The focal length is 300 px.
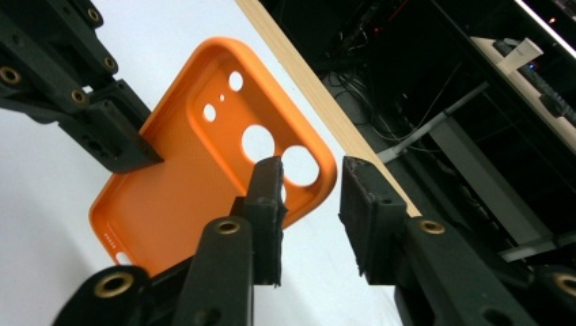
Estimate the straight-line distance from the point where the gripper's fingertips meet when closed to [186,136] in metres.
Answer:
0.063

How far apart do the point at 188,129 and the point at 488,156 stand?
6.036 feet

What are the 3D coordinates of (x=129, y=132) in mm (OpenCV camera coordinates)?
(-70, -13, 131)

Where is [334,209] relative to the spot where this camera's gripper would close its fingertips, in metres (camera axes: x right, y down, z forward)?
(0.048, 0.050, 0.241)

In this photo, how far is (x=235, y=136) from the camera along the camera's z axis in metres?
0.128

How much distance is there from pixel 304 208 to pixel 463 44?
101.3 cm

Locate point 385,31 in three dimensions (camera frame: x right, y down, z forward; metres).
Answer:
(0.601, -0.802, 1.807)

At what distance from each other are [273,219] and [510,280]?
0.051 metres

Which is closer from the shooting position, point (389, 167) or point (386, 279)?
point (386, 279)

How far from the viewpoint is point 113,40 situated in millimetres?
321

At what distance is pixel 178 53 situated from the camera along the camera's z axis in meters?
0.362

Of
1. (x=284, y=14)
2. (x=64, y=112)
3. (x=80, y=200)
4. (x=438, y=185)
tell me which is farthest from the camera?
(x=438, y=185)

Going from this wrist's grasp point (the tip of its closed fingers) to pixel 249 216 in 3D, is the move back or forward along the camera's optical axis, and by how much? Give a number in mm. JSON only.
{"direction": "back", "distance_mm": 40}

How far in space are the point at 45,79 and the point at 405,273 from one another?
0.423 feet

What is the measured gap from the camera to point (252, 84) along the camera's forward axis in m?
0.115

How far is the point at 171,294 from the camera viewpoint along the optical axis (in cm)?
6.0

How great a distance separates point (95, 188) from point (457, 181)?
2063 mm

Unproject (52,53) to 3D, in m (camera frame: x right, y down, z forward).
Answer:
(-0.100, -0.046, 0.125)

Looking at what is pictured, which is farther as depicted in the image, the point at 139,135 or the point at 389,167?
the point at 389,167

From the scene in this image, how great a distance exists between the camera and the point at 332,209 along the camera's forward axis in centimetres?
35.2

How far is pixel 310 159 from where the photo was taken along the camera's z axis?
0.382 metres

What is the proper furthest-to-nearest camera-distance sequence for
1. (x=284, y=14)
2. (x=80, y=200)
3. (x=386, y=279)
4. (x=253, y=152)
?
(x=284, y=14), (x=253, y=152), (x=80, y=200), (x=386, y=279)

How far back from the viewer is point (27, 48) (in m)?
0.100

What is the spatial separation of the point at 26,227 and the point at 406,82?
1883 millimetres

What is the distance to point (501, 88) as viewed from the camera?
2.841 feet

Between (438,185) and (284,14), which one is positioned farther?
(438,185)

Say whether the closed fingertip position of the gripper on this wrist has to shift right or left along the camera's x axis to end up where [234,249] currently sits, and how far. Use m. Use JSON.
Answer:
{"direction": "left", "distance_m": 0.020}
